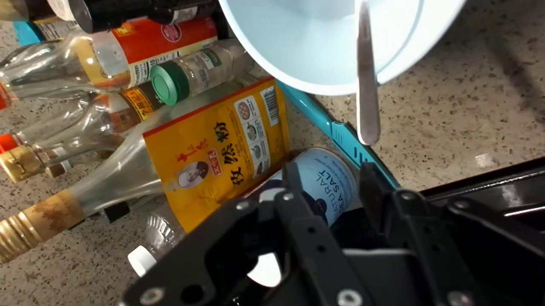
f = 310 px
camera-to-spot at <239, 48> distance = 346 mm
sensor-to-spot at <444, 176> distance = 283 mm
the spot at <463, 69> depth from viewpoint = 233 mm
